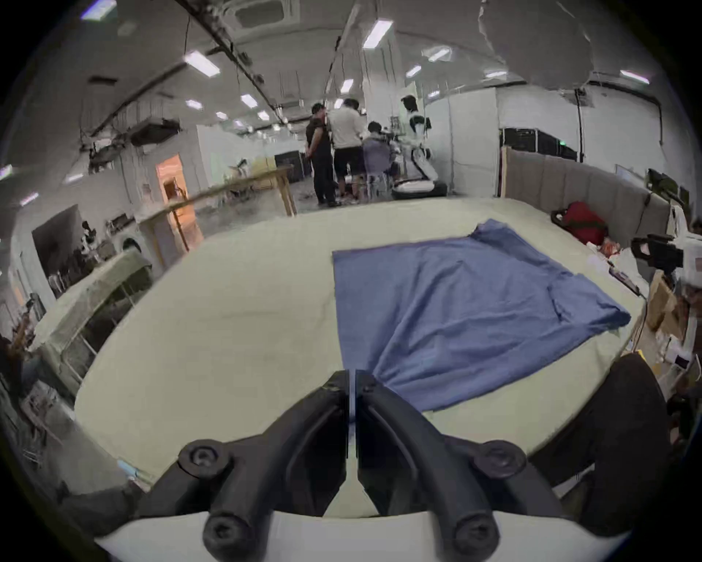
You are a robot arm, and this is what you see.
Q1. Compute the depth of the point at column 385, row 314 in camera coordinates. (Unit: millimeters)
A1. 354 millimeters

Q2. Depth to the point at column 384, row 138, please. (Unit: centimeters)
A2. 241.9 centimeters

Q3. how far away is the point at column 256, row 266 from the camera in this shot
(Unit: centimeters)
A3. 59.6 centimeters

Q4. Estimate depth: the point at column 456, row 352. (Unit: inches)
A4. 10.6 inches

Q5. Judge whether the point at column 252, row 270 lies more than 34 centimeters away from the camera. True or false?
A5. True

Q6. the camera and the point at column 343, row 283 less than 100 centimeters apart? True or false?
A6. True

